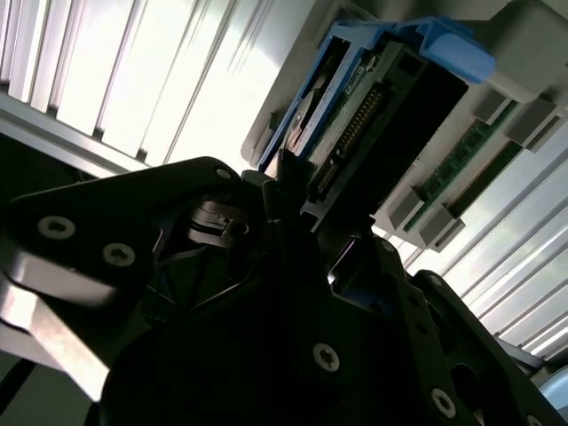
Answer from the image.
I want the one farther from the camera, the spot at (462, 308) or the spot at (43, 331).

the spot at (462, 308)

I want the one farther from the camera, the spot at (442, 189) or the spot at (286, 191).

the spot at (442, 189)

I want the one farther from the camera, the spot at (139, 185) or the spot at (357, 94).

the spot at (357, 94)

